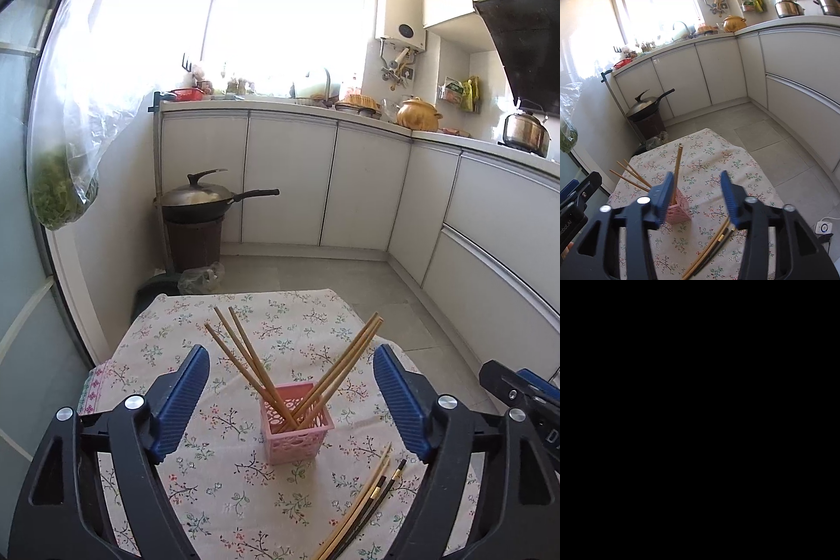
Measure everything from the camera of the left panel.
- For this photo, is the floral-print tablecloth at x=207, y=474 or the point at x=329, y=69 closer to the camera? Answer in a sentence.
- Between the floral-print tablecloth at x=207, y=474 and the point at x=329, y=69, the one closer to the camera is the floral-print tablecloth at x=207, y=474.
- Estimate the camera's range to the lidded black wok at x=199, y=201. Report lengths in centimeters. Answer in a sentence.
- Seen from the camera, the lidded black wok at x=199, y=201 lies at a depth of 90.0 centimeters.
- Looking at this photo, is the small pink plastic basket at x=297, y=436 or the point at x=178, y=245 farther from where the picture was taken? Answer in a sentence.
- Of the small pink plastic basket at x=297, y=436 and the point at x=178, y=245, the one farther from the camera is the point at x=178, y=245.
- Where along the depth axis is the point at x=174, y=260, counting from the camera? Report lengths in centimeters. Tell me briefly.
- The point at x=174, y=260 sits 109.6 centimeters from the camera.
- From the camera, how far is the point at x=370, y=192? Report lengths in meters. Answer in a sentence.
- Looking through the camera, the point at x=370, y=192 is about 1.237 meters away.
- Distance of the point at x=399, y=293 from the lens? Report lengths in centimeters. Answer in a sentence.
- From the viewpoint of this photo, the point at x=399, y=293 is 121.2 centimeters away.
